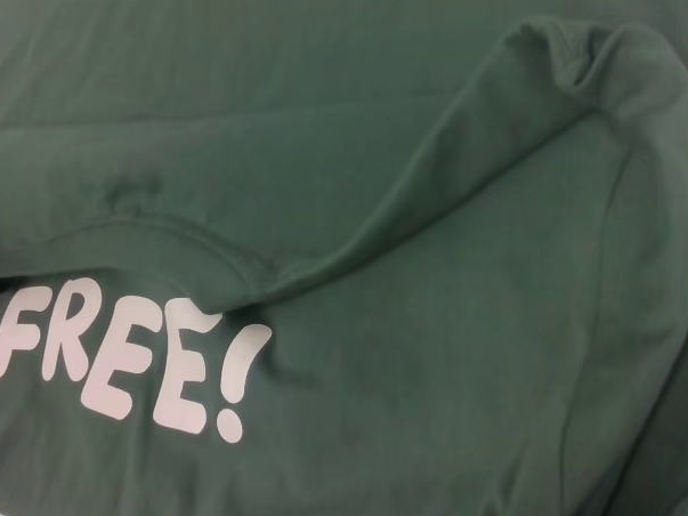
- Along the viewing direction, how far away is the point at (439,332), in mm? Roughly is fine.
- Approximately 238 mm.
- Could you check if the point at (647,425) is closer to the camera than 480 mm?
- Yes.
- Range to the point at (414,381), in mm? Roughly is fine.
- It's 237 mm away.
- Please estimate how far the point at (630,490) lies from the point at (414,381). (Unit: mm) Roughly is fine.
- That's roughly 73 mm.
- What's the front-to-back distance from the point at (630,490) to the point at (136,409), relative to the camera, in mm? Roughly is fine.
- The point at (136,409) is 97 mm farther back.
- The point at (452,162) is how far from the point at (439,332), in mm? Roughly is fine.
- That's roughly 65 mm.
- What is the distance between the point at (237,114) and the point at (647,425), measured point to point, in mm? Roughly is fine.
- Straight line: 219 mm.
